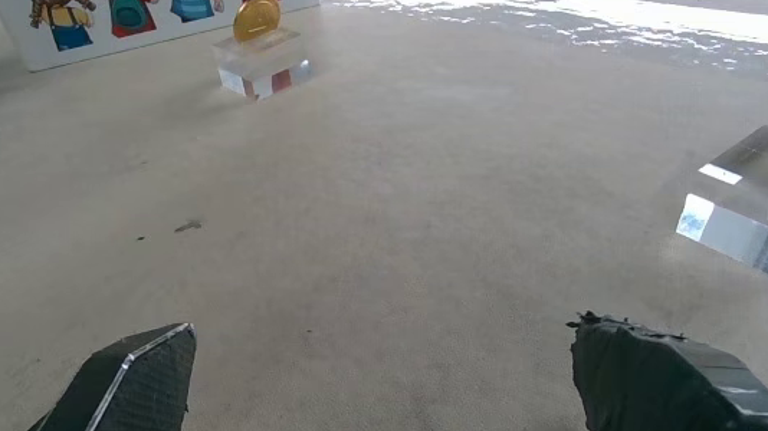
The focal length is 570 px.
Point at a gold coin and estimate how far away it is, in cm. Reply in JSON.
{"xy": [259, 13], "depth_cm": 27.9}
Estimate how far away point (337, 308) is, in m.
0.15
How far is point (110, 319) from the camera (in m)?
0.15
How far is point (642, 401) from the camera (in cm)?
8.0
